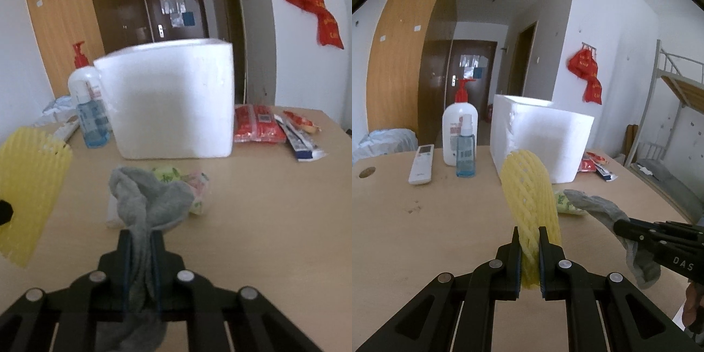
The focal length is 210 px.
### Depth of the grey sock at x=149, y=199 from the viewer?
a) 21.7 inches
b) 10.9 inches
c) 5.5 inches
c

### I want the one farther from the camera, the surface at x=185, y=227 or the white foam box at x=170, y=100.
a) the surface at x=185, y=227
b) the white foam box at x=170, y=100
b

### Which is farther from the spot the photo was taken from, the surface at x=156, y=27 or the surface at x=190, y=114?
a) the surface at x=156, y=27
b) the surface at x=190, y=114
a

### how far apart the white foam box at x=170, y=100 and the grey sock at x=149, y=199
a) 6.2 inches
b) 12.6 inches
a

